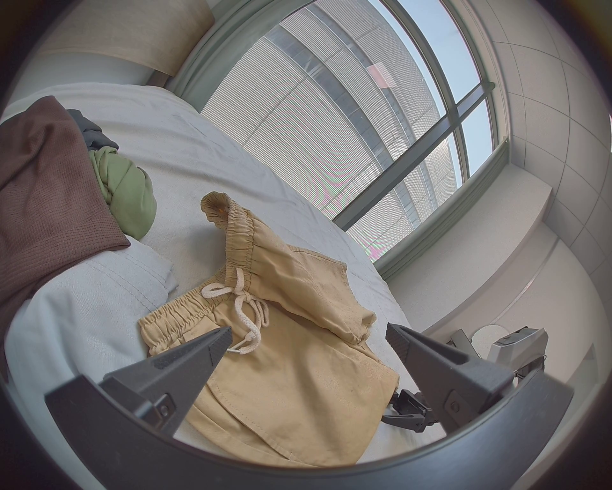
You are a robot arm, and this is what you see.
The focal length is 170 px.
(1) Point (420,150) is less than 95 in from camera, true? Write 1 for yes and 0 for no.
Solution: 1
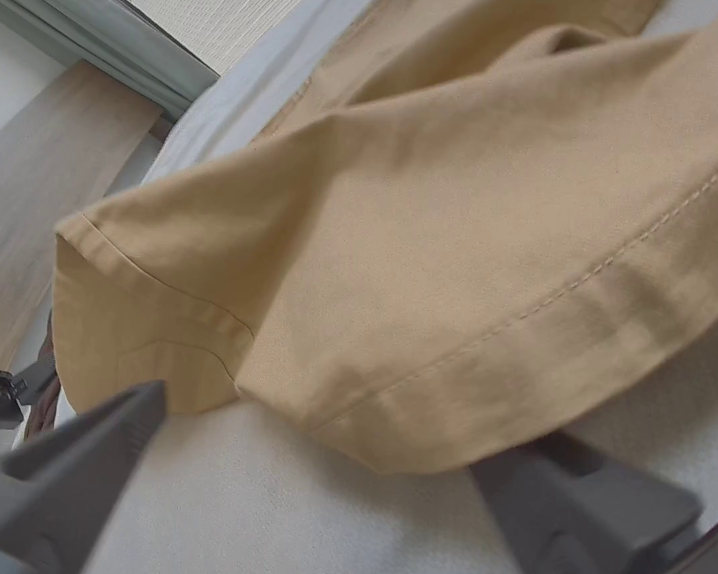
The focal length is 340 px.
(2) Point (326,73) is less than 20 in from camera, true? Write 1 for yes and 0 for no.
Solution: 1
